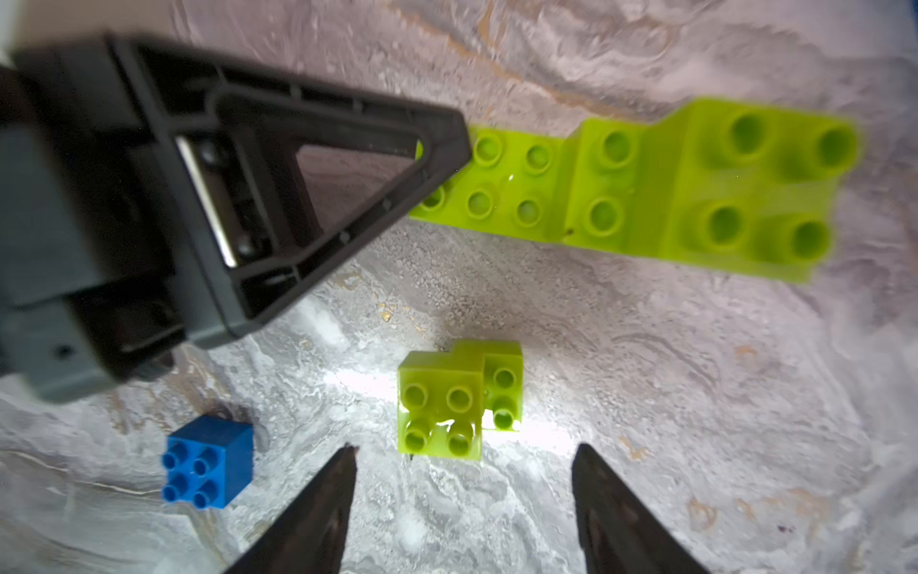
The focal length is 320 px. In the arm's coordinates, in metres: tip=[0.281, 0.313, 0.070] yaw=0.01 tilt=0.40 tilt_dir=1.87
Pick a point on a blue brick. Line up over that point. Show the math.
Blue brick: at (208, 449)
Spot straight below the gripper: (467, 429)
Offset right in the image ≈ -0.128 m
Offset up in the image ≈ -0.032 m
Image right, in the arm's axes = (cos(yaw), sin(yaw)) = (cos(0.01), sin(0.01)) = (1.000, 0.010)
Image up, in the arm's axes = (-sin(yaw), cos(yaw)) = (-0.010, 1.000)
Move = offset right × image right + offset up × image up = -0.128 × (1.000, 0.010) + (-0.032) × (-0.010, 1.000) = (-0.128, -0.033) m
Goal = tip + move = (0.281, 0.313) + (-0.128, -0.033) = (0.153, 0.280) m
Length of the move = √((-0.128)² + (-0.033)²) = 0.132 m
Lined up to begin with (within 0.02 m)? 0.132 ≥ 0.02, so no
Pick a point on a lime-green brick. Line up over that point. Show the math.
Lime-green brick: at (464, 383)
Spot straight below the gripper: (467, 429)
Offset right in the image ≈ -0.001 m
Offset up in the image ≈ 0.015 m
Image right, in the arm's axes = (cos(yaw), sin(yaw)) = (cos(0.01), sin(0.01)) = (1.000, 0.010)
Image up, in the arm's axes = (-sin(yaw), cos(yaw)) = (-0.010, 1.000)
Move = offset right × image right + offset up × image up = -0.001 × (1.000, 0.010) + 0.015 × (-0.010, 1.000) = (-0.001, 0.015) m
Goal = tip + move = (0.281, 0.313) + (-0.001, 0.015) = (0.280, 0.328) m
Length of the move = √((-0.001)² + 0.015²) = 0.015 m
Lined up to begin with (within 0.02 m)? 0.015 < 0.02, so yes
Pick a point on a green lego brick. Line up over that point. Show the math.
Green lego brick: at (709, 188)
Spot straight below the gripper: (467, 429)
Offset right in the image ≈ 0.053 m
Offset up in the image ≈ 0.070 m
Image right, in the arm's axes = (cos(yaw), sin(yaw)) = (cos(0.01), sin(0.01)) = (1.000, 0.010)
Image up, in the arm's axes = (-sin(yaw), cos(yaw)) = (-0.010, 1.000)
Move = offset right × image right + offset up × image up = 0.053 × (1.000, 0.010) + 0.070 × (-0.010, 1.000) = (0.052, 0.071) m
Goal = tip + move = (0.281, 0.313) + (0.052, 0.071) = (0.333, 0.384) m
Length of the move = √(0.052² + 0.071²) = 0.088 m
Lined up to begin with (within 0.02 m)? 0.088 ≥ 0.02, so no
